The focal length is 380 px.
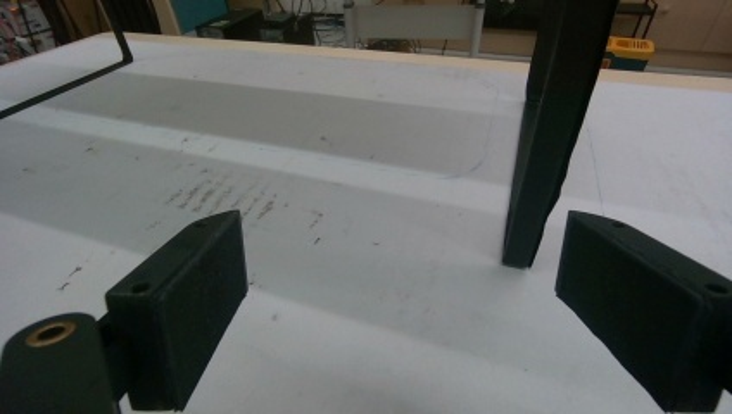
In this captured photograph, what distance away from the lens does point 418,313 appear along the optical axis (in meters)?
0.143

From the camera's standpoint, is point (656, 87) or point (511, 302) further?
point (656, 87)

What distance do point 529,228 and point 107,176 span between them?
234mm

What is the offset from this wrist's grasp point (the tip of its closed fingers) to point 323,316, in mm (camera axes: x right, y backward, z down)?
(-25, -31, 35)

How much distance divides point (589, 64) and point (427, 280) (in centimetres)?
9.4

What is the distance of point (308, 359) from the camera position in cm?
13.0

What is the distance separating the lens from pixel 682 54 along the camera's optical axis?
185.0cm

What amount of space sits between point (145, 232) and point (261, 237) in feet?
0.196

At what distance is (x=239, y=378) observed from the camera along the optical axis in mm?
126

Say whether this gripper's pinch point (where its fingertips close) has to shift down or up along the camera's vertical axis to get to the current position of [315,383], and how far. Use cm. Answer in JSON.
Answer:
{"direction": "down", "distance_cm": 5.2}

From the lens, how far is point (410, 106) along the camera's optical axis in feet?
0.928

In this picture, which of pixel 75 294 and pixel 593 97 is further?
pixel 593 97

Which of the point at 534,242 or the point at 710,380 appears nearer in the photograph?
the point at 710,380

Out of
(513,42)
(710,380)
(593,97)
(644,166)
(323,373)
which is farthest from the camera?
(513,42)

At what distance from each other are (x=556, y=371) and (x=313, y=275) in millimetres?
96

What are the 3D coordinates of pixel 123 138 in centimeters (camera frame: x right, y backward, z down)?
(-17.1, -26.3, -4.8)

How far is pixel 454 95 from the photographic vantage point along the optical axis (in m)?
0.295

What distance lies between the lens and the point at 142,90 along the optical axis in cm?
33.4

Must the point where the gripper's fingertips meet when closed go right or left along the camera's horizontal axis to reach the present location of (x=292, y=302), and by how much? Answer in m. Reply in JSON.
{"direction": "left", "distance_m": 0.038}

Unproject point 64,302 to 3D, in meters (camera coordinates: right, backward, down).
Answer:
(-0.124, -0.154, 0.040)

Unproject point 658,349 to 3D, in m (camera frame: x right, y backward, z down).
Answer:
(0.053, -0.067, 0.026)

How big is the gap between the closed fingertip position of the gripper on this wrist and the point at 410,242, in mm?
61

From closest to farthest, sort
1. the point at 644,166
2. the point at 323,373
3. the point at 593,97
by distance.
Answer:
the point at 323,373 → the point at 644,166 → the point at 593,97

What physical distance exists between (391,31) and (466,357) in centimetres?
165.0

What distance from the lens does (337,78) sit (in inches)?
13.16

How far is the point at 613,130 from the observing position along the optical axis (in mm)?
243

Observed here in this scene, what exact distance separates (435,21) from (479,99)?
1424 mm
